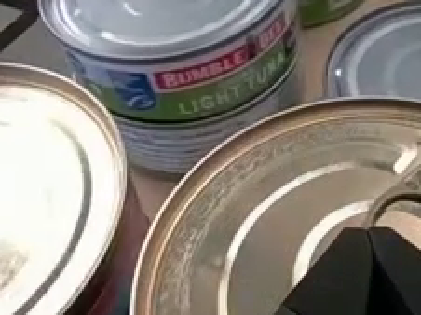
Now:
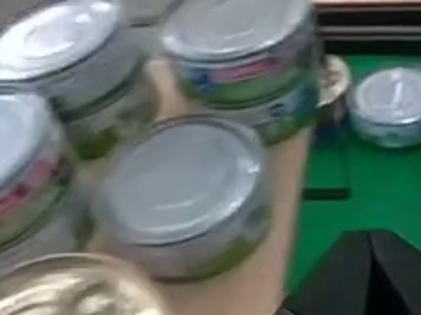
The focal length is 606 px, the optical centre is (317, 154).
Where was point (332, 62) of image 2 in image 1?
out of view
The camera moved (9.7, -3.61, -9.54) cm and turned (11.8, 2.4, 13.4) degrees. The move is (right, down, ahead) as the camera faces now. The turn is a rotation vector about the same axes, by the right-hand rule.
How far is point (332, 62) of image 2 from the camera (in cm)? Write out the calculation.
In image 1: out of view, so can't triangulate
Depth ≈ 56.1 cm
